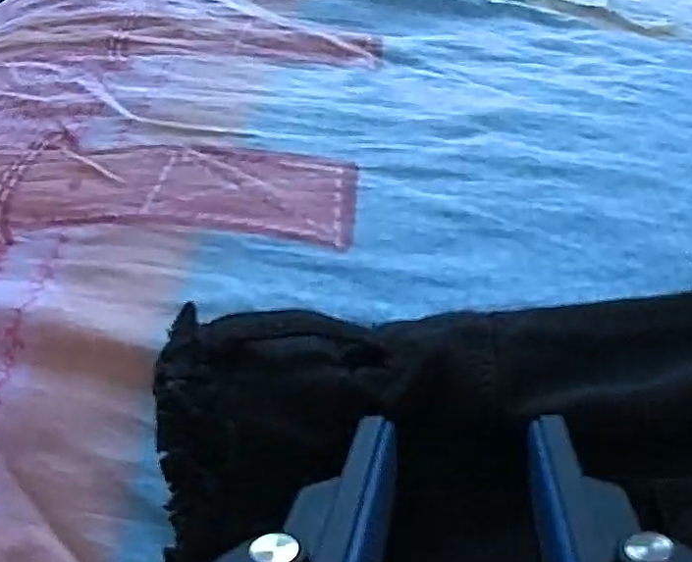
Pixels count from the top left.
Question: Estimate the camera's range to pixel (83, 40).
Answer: The estimated depth of pixel (83, 40) from the camera is 27.5 cm.

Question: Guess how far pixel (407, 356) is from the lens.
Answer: The depth at pixel (407, 356) is 12.3 cm.

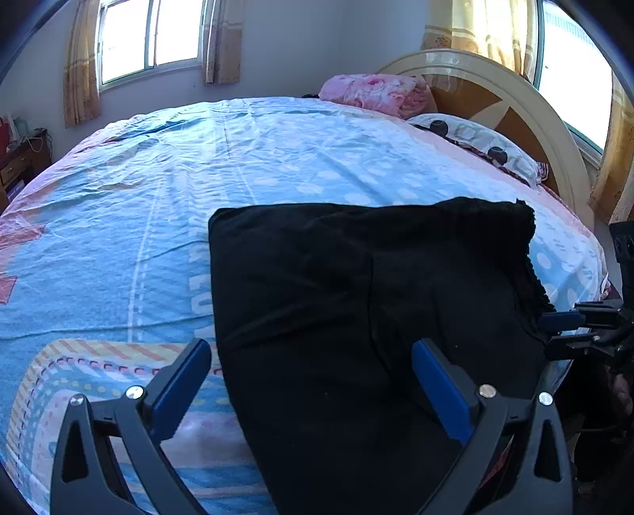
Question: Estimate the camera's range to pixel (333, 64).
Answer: The estimated depth of pixel (333, 64) from the camera is 173.5 cm.

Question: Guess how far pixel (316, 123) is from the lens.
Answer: The depth at pixel (316, 123) is 56.3 cm.

